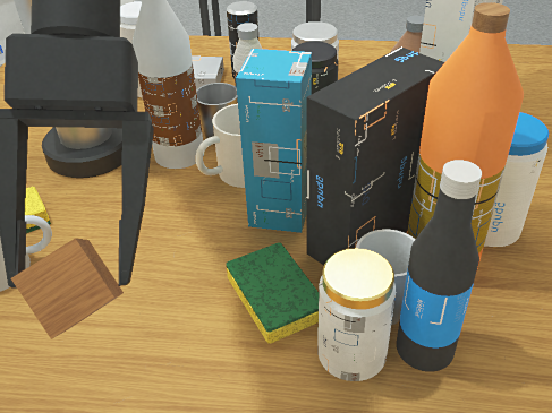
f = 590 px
Estimate the camera's range to the spot at pixel 62,43. No need to be exact. Don't use digits.
Answer:
thirty-five centimetres
Estimate the camera's range to the bottle at 166,69. No need to be exact. Don't use digits.
Answer:
seventy-seven centimetres
Estimate the camera's range to the sponge at 274,291. No need to be exact. Don't use digits.
Answer:
sixty-five centimetres
Estimate the camera's range to the spot at pixel 264,223. No need to be exact. Don't use digits.
Answer:
seventy-six centimetres
